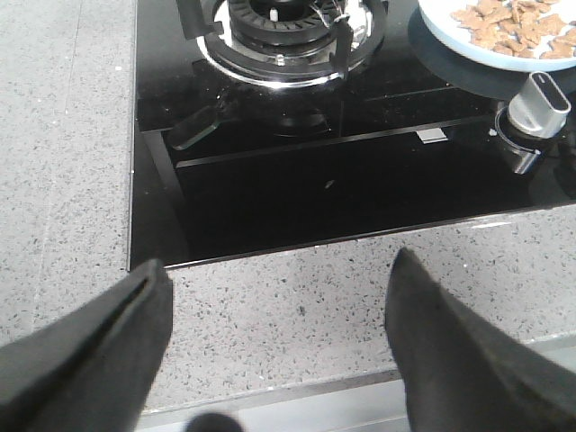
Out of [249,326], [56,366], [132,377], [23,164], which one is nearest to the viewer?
[56,366]

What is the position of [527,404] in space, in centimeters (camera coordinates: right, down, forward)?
(3.5, 3.0, 6.4)

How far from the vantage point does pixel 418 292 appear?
102 millimetres

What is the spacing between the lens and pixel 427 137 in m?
0.35

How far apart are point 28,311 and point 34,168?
121 mm

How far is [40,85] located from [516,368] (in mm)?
445

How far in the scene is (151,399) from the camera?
25.4 centimetres

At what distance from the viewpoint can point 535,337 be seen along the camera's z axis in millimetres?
269

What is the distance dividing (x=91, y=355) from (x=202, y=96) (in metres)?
0.34

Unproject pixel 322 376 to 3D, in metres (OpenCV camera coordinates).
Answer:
(0.020, 0.105, 0.258)

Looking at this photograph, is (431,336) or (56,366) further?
(431,336)

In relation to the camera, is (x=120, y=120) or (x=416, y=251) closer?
(x=416, y=251)

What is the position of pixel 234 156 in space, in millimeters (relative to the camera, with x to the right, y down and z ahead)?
(-43, -31, 349)

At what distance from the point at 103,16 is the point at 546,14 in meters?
0.45

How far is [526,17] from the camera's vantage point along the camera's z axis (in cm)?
42.0

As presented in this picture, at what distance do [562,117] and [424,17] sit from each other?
0.16m

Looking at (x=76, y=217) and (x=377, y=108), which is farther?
(x=377, y=108)

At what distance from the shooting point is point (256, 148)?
0.35m

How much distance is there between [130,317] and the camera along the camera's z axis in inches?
3.48

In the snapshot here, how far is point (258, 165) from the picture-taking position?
1.126 ft

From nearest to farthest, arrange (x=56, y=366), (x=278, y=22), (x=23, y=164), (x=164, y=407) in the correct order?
(x=56, y=366)
(x=164, y=407)
(x=23, y=164)
(x=278, y=22)

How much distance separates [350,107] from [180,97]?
0.15m

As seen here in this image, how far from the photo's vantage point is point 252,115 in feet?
1.22
